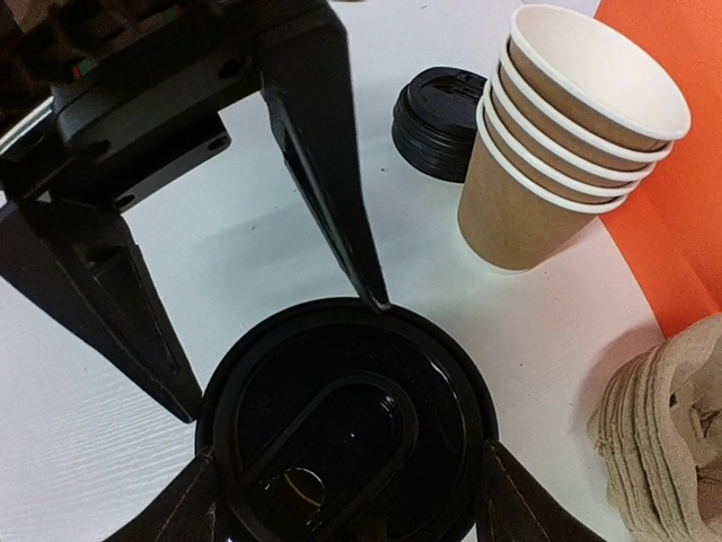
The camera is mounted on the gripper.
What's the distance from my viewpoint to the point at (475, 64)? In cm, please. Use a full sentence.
The point at (475, 64) is at a depth of 34.8 cm.

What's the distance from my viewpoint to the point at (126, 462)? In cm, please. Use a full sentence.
The point at (126, 462) is at a depth of 16.9 cm.

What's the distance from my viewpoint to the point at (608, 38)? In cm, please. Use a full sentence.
The point at (608, 38) is at a depth of 14.0 cm.

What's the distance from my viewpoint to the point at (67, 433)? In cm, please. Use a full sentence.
The point at (67, 433) is at a depth of 17.1 cm.

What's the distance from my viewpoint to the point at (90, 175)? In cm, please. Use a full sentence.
The point at (90, 175) is at a depth of 9.2 cm.

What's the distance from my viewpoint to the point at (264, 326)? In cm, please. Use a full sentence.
The point at (264, 326) is at a depth of 11.1 cm.

